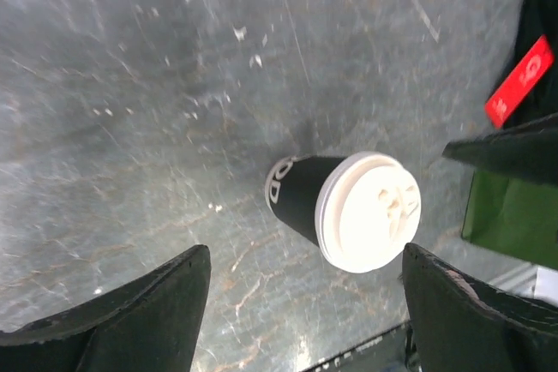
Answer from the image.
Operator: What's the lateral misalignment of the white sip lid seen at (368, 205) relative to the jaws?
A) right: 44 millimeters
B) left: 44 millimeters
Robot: A
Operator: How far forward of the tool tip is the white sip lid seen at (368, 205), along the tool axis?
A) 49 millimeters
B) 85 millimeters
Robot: B
